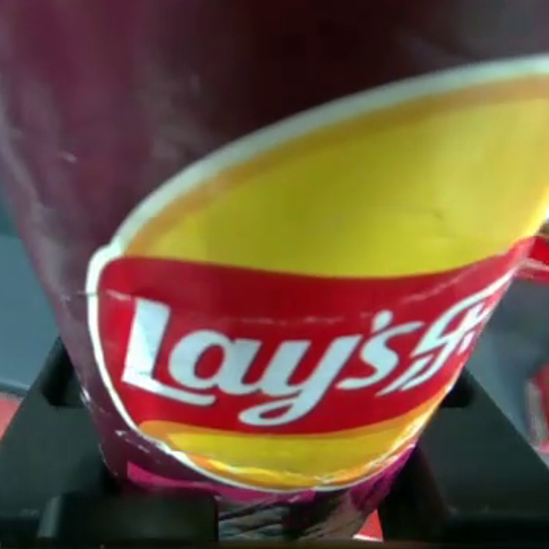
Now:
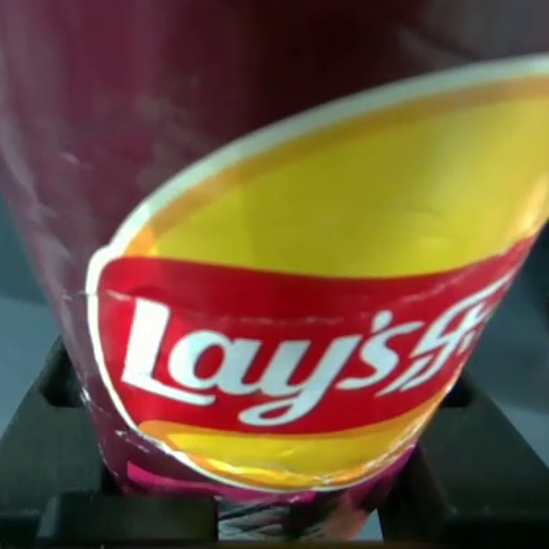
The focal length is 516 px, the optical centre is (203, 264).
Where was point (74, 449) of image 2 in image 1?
on the gripper
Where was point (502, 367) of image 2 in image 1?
hidden
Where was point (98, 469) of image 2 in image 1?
on the gripper
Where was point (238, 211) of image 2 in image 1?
moved
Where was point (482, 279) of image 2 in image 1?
on the gripper
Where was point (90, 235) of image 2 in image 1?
on the gripper
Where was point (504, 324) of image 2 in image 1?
hidden
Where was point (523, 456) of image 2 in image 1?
on the gripper
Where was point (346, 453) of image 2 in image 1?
on the gripper
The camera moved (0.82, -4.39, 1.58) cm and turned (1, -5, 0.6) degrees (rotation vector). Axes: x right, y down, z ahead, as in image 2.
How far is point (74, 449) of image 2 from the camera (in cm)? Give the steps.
In image 1: it moves with the camera, so can't triangulate
Estimated depth ≈ 7.6 cm
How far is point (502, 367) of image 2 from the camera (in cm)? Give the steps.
In image 1: hidden, so can't triangulate
Estimated depth ≈ 33.5 cm
